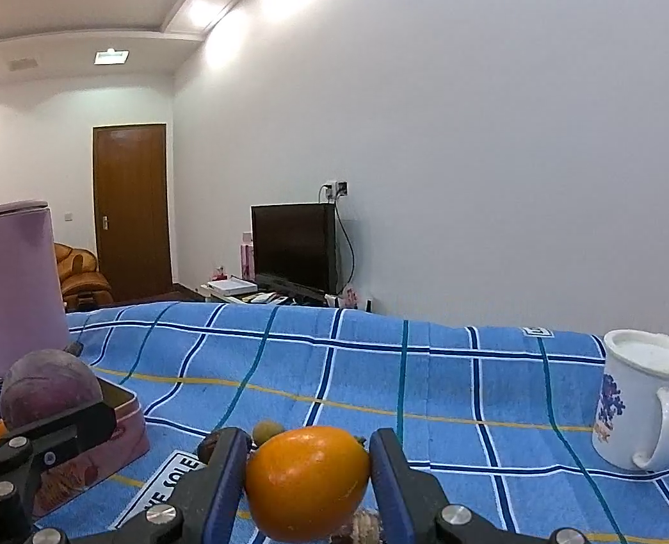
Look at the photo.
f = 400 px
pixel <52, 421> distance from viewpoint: 11 centimeters.
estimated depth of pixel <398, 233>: 171 centimeters.
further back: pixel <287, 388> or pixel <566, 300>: Pixel <566, 300>.
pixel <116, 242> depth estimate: 393 centimeters.
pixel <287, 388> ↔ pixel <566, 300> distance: 112 centimeters.
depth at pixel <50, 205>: 340 centimeters.
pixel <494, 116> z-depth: 128 centimeters.
